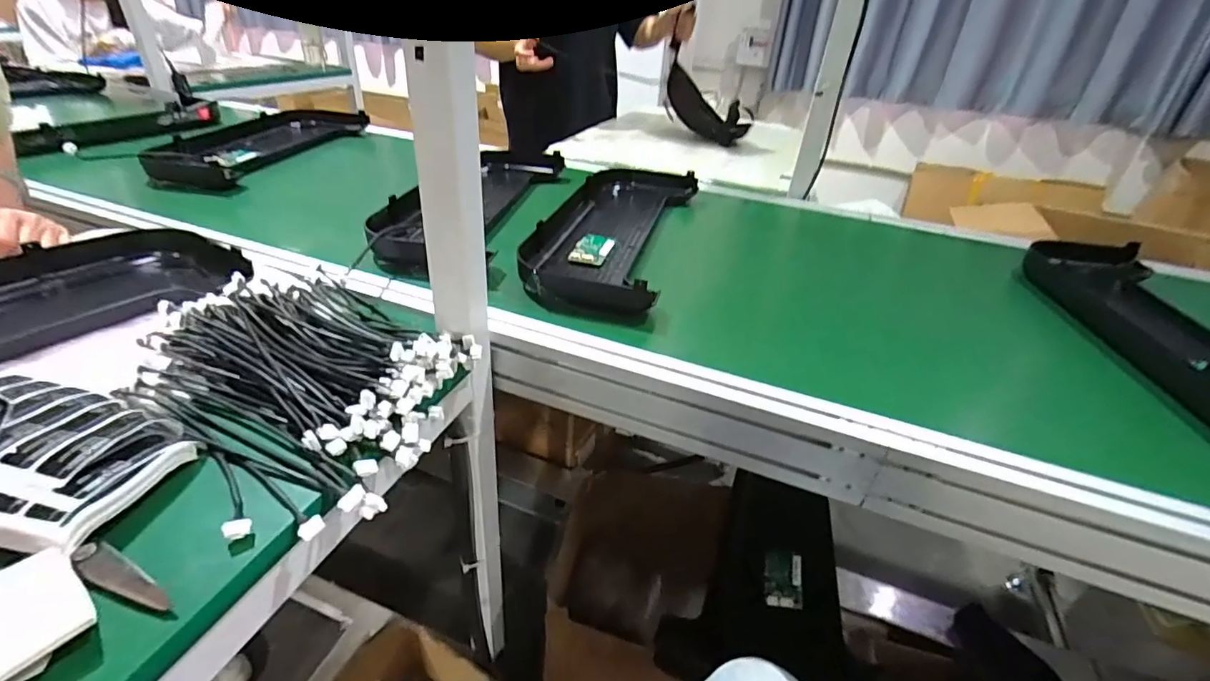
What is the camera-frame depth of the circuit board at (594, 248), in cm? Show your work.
Edges: (567, 259), (615, 240)
True size across the view ~ 7.5 cm
Size in the image = sqrt((615 - 567)**2 + (259 - 240)**2) = 52 px
Focal length ~ 530 px
Distance = focal length * true size / size in the image = 530 * 7.5 / 52 = 76.4 cm
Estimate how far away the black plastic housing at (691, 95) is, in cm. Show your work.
Edges: (668, 46), (750, 126)
True size across the view ~ 29.8 cm
Size in the image = sqrt((750 - 668)**2 + (126 - 46)**2) = 115 px
Distance = focal length * true size / size in the image = 530 * 29.8 / 115 = 137.3 cm
